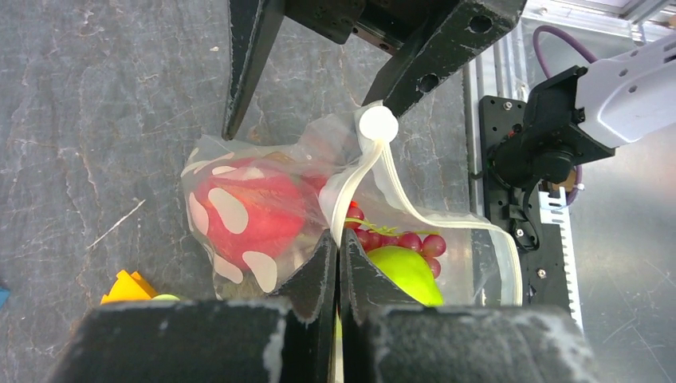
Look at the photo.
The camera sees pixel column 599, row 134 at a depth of 29.0 cm.
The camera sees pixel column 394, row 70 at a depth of 16.3 cm.
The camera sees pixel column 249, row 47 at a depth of 14.4 cm.
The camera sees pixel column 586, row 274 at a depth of 42.3 cm.
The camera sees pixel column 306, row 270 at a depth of 9.6 cm.
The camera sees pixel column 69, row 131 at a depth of 36.5 cm.
